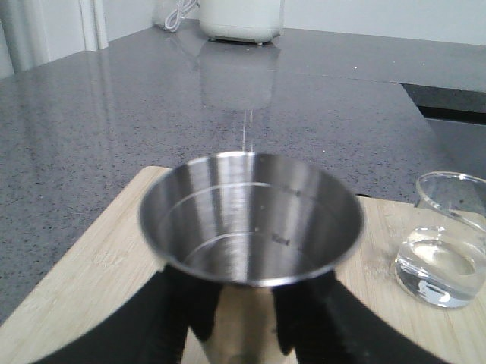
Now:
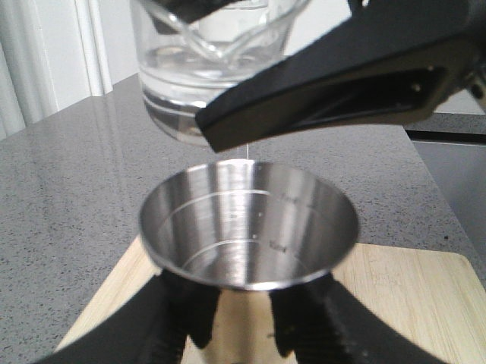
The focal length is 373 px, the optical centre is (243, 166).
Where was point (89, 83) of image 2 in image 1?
[84, 38]
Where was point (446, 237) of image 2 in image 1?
[461, 201]
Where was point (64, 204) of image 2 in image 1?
[54, 147]
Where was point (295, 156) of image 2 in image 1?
[300, 118]
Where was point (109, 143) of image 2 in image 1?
[104, 94]
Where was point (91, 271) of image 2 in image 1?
[82, 211]
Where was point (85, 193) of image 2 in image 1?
[77, 138]
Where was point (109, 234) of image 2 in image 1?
[103, 178]
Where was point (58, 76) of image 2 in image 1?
[51, 24]
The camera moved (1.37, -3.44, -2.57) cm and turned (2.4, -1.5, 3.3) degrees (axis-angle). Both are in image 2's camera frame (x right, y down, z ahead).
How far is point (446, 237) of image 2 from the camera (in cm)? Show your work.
Match in image 1: (461, 201)
Lens distortion: small
Corrected for the turn = (461, 201) rotated by (-2.4, 1.5, -3.3) degrees = (477, 204)
Disparity in y = 204 - 237 = -33 px
Pixels from centre = 204 - 166 = 38 px
Depth = (focal length · move down - pixels from centre · move ahead) / disparity = (373 · (-3.44) - 38 · (-2.57)) / (-33) = (-1283.12 - (-97.66)) / (-33) = -1185.46 / (-33) = 35.9 cm
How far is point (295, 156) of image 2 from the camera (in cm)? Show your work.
Match in image 1: (300, 118)
Lens distortion: small
Corrected for the turn = (300, 118) rotated by (-2.4, 1.5, -3.3) degrees = (307, 130)
Disparity in y = 130 - 156 = -26 px
Pixels from centre = 130 - 166 = -36 px
Depth = (focal length · move down - pixels from centre · move ahead) / disparity = (373 · (-3.44) - (-36) · (-2.57)) / (-26) = (-1283.12 - 92.52) / (-26) = -1375.64 / (-26) = 52.9 cm
